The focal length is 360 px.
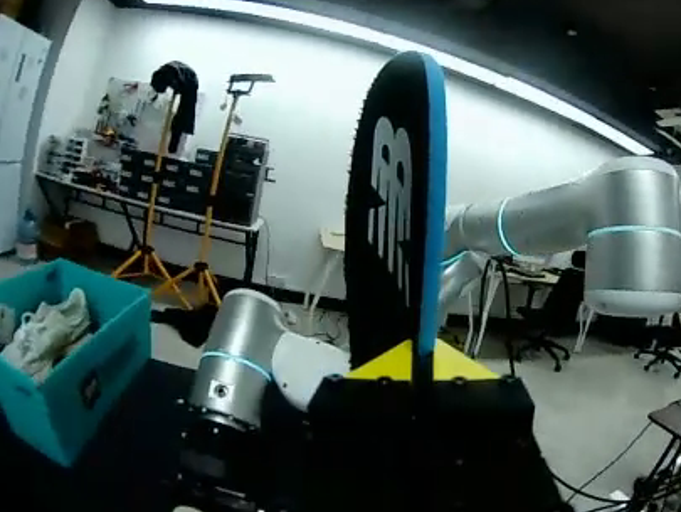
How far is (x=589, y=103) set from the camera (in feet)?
9.014

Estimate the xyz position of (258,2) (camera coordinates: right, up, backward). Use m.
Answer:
(-0.813, 2.015, -2.337)

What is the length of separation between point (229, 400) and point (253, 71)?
3.118 metres

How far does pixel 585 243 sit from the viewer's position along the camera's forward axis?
35.0cm

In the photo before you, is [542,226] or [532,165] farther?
[532,165]

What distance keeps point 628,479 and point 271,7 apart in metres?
4.132

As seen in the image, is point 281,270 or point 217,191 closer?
point 217,191

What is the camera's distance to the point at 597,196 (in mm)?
313

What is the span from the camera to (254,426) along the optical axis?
1.280 feet

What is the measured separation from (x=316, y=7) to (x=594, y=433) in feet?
12.493

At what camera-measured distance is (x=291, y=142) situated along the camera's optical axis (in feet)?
9.782

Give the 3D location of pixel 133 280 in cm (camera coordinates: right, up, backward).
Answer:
(-174.1, -25.0, -258.6)

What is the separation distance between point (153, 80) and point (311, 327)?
2.299 m

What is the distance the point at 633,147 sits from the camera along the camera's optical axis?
3.015 m

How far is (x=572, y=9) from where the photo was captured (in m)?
2.131

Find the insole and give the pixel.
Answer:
(395, 218)

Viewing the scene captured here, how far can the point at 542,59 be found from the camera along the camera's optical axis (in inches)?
102.70

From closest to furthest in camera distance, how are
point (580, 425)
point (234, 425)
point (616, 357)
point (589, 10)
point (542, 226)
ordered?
point (234, 425) < point (542, 226) < point (580, 425) < point (589, 10) < point (616, 357)
